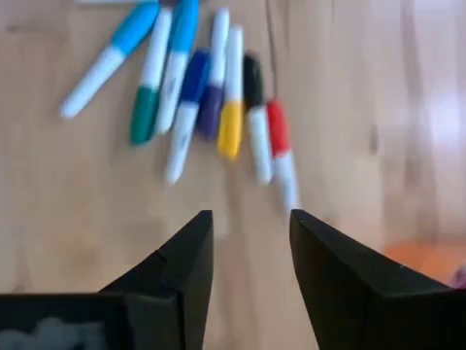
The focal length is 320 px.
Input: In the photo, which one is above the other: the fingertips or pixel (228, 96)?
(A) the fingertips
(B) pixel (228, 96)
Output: (B) pixel (228, 96)
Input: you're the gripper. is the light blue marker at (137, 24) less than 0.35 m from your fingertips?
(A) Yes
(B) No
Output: (A) Yes
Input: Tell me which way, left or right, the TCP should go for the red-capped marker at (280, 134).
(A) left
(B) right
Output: (B) right
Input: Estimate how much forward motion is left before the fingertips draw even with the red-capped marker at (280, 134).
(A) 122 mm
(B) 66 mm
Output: (A) 122 mm
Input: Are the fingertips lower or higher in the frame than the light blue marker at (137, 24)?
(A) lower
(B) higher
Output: (A) lower
